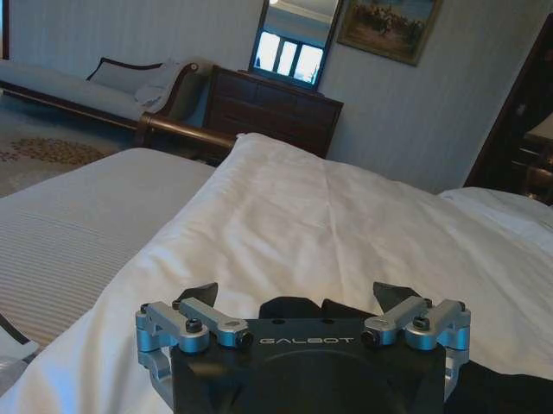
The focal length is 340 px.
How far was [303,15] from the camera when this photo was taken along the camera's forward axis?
308.8 cm

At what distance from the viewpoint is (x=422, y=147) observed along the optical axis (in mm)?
3471

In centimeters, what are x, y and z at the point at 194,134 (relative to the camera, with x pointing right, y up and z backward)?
(-39.2, 35.9, -159.4)

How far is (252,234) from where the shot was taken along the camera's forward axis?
60.6 cm

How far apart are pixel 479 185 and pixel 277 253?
3.518m

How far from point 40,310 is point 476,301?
29.19 inches

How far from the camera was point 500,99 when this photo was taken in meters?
3.287

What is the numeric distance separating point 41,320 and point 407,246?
2.326 ft

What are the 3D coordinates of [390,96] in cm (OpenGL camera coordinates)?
(109.4, 112.7, -331.7)

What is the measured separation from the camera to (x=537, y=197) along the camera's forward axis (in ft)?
7.468

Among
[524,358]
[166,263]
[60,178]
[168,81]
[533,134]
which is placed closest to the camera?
[166,263]

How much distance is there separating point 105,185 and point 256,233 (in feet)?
2.160

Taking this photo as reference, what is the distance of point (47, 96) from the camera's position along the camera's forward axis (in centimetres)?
272.4

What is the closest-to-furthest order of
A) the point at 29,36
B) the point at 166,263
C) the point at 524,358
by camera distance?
the point at 166,263, the point at 524,358, the point at 29,36

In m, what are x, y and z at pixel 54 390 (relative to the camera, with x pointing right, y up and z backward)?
(-0.180, -0.144, -0.271)

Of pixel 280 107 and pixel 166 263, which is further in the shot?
pixel 280 107

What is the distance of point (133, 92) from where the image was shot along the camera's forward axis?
3.219 metres

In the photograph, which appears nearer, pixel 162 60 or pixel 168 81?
pixel 168 81

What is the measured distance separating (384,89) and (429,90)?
43.2 centimetres

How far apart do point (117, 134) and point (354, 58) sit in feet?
7.669

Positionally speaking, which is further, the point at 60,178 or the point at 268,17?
the point at 268,17

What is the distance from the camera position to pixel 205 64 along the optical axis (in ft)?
8.953

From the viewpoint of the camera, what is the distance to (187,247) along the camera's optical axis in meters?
0.502
